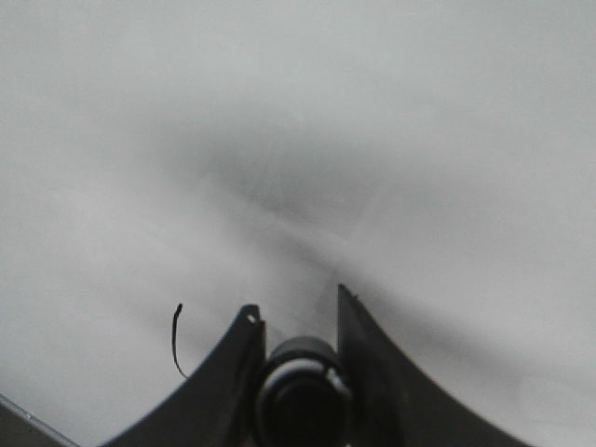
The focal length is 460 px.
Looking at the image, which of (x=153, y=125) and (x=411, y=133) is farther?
(x=153, y=125)

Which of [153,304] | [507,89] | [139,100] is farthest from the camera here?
[153,304]

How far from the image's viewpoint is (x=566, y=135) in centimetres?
14.7

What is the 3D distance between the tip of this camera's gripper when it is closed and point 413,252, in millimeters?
72

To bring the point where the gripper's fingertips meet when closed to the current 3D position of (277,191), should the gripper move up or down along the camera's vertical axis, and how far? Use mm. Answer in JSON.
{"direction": "up", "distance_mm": 41}

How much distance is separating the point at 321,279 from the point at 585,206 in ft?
0.32

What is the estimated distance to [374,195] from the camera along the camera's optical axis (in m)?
0.17

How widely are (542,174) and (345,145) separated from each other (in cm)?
6.7

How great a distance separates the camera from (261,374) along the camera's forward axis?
8.5 cm

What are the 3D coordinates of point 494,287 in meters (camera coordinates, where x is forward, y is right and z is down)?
(0.164, 0.071, 0.027)

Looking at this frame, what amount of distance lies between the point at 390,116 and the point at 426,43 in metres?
0.03

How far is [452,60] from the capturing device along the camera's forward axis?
0.15 metres

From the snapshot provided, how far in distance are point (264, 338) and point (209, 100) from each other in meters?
0.11

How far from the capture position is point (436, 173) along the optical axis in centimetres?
16.4

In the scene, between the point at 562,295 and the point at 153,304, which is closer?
the point at 562,295

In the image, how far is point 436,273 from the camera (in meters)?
0.17

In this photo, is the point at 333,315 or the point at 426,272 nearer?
the point at 426,272

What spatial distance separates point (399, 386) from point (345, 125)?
0.372 ft

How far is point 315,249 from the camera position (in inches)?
7.38

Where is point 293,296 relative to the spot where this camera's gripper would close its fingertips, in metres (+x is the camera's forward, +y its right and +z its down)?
(0.080, -0.003, 0.004)

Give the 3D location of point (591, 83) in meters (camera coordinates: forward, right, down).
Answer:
(0.141, 0.091, -0.040)

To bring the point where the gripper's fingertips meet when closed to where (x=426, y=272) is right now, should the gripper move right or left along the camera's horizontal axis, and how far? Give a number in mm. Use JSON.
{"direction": "right", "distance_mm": 46}

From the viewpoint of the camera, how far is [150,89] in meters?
0.19

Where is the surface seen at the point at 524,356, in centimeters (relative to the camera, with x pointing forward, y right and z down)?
(16.9, 8.4, 5.2)

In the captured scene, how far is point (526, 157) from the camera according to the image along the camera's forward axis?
0.499 feet

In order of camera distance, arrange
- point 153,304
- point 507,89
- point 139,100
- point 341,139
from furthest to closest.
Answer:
point 153,304 > point 139,100 > point 341,139 > point 507,89

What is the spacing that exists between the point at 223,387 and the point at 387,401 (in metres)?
0.03
